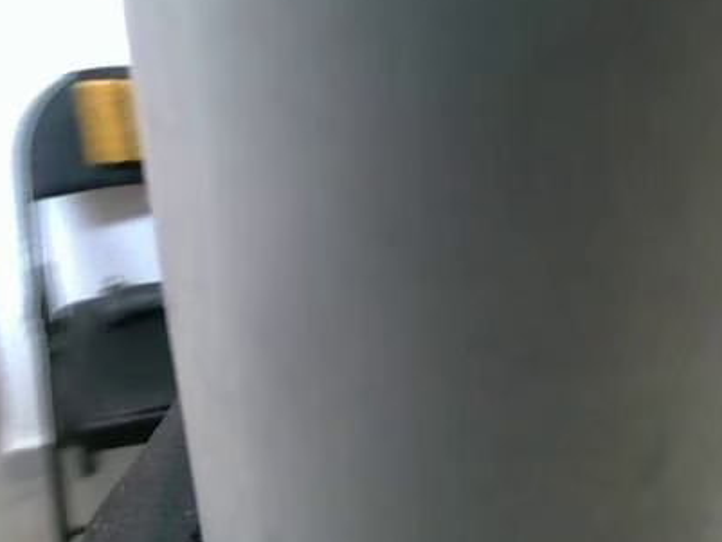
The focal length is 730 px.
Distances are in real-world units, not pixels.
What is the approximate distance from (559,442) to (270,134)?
31mm

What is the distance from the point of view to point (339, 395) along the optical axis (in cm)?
5.5

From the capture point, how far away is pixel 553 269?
0.049 m

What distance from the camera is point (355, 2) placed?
0.147 ft

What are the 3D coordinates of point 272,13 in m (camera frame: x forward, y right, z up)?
(0.047, -0.006, 0.017)

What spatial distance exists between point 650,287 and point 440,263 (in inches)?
0.57

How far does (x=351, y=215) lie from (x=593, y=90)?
0.017 m

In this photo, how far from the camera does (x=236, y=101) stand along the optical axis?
50 millimetres

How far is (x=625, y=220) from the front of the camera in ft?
0.156

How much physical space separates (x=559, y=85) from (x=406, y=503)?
0.110 feet

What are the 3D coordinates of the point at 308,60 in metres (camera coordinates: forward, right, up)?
(0.047, -0.003, 0.014)

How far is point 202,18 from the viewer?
0.163 ft

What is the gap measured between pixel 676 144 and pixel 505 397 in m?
0.021

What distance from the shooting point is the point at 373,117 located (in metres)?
0.047

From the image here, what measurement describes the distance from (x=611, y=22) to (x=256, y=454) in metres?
0.042

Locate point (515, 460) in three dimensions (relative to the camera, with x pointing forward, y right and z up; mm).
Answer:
(55, 12, -14)

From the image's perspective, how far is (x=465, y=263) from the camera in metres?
0.050

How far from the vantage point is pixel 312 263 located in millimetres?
52
